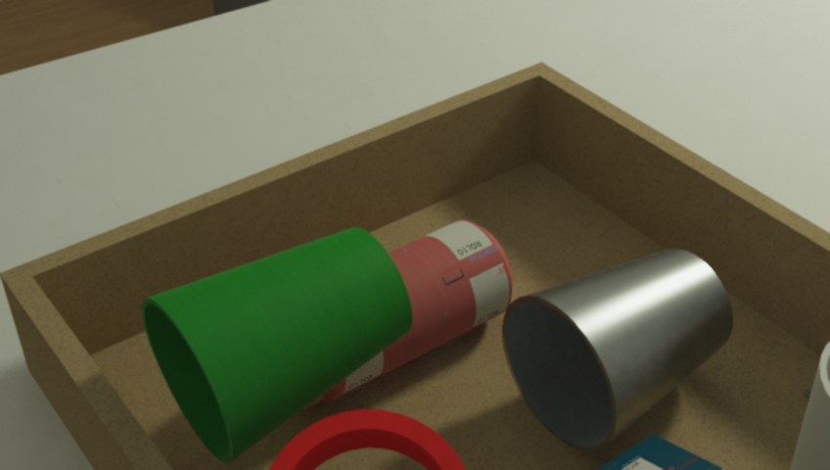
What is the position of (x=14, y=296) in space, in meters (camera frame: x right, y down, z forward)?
(-0.220, 0.034, 0.634)

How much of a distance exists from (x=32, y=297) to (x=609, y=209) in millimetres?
390

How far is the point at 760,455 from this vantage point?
0.63m

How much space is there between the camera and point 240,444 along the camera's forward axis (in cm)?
54.0

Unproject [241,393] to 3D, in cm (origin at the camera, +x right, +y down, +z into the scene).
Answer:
(-7.9, 7.2, 52.8)

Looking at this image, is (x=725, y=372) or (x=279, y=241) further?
(x=279, y=241)

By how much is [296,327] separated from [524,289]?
233 mm

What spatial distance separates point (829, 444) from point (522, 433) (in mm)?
181

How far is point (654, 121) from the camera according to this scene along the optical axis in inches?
35.64

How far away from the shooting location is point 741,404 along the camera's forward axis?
25.91 inches

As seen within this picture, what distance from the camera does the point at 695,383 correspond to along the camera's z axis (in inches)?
26.47

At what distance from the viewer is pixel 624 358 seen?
1.915ft

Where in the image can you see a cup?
(627,335)

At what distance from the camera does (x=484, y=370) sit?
2.241 ft

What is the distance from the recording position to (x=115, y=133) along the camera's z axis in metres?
0.90

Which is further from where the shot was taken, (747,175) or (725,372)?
(747,175)

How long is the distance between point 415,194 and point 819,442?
0.35 metres

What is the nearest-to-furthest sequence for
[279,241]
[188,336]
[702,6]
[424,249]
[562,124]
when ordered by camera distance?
1. [188,336]
2. [424,249]
3. [279,241]
4. [562,124]
5. [702,6]
